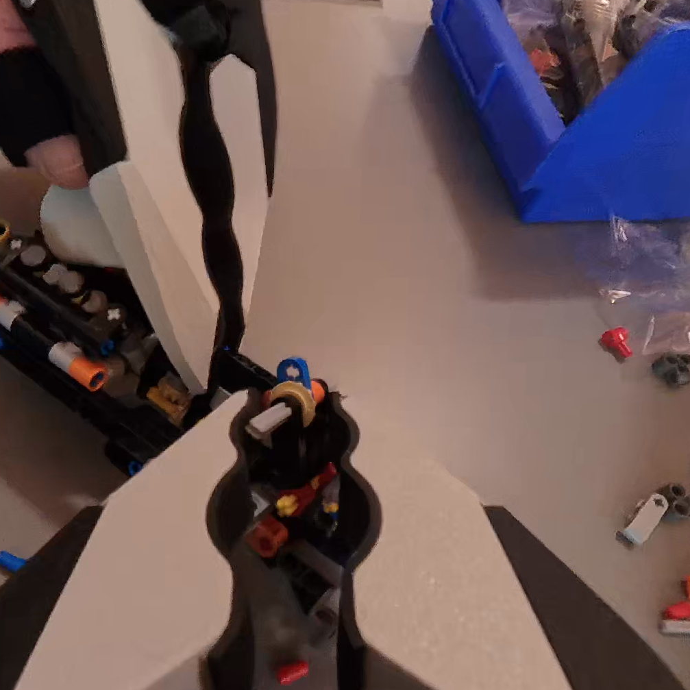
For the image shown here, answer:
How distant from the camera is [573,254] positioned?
0.317 metres

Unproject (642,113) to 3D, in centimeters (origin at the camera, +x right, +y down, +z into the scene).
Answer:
(12.2, -9.0, 26.7)

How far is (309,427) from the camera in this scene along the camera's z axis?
0.141 meters

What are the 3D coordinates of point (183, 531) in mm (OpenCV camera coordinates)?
(-26, 30, 82)

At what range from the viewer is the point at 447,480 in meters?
0.100

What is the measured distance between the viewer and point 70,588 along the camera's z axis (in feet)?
0.228

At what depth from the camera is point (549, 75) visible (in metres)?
0.329

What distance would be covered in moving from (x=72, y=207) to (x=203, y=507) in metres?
0.123

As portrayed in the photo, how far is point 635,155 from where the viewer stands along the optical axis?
290 mm

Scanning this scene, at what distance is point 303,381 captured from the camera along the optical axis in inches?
5.77

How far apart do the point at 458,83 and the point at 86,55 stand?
29.3 cm

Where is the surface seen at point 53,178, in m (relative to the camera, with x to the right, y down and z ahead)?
(-0.081, -0.043, 0.157)

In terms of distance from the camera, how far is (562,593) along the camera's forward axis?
76 millimetres

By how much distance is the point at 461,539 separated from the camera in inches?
3.33
